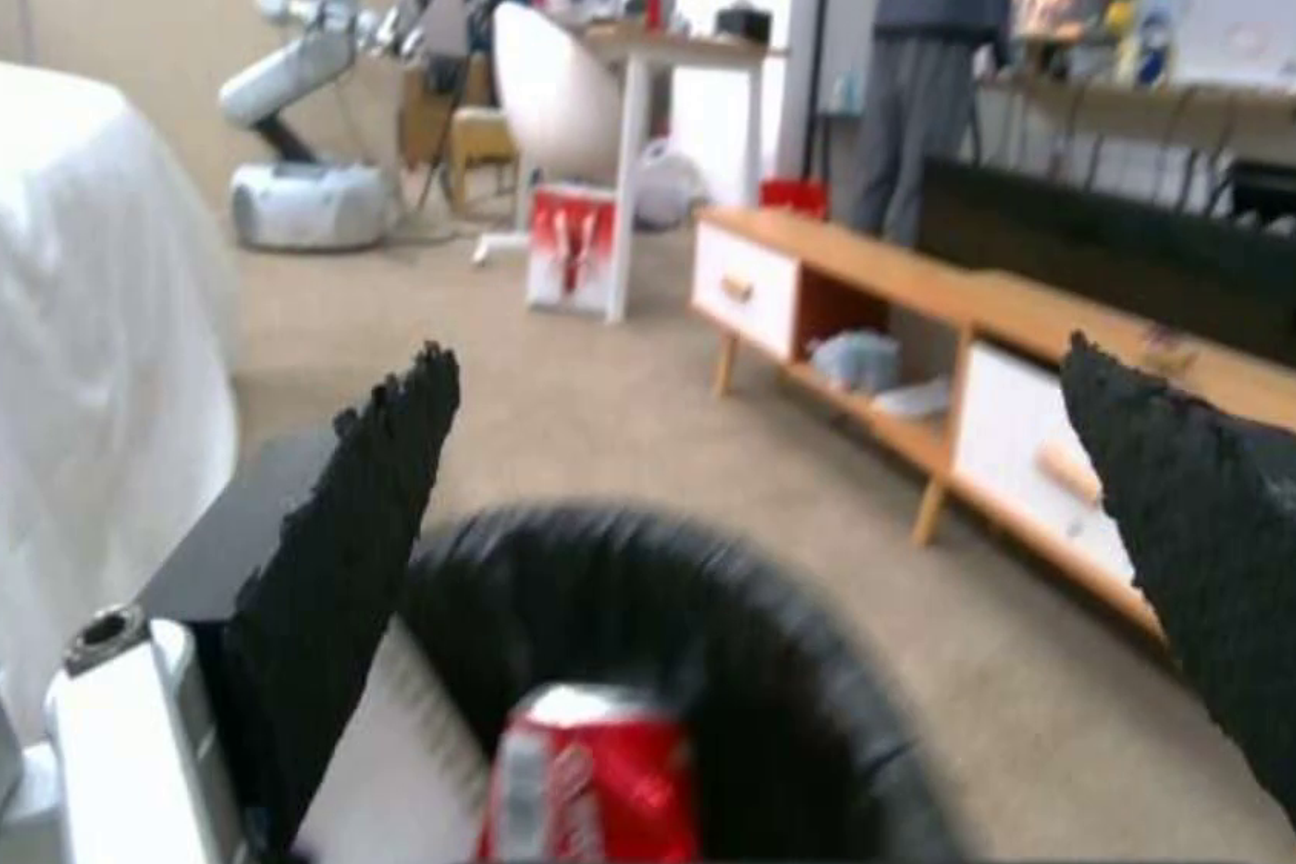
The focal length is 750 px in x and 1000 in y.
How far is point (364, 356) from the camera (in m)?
2.043
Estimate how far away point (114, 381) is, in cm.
86.4
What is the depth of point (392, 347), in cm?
212.6
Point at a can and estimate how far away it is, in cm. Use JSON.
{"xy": [588, 792], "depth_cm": 21.8}
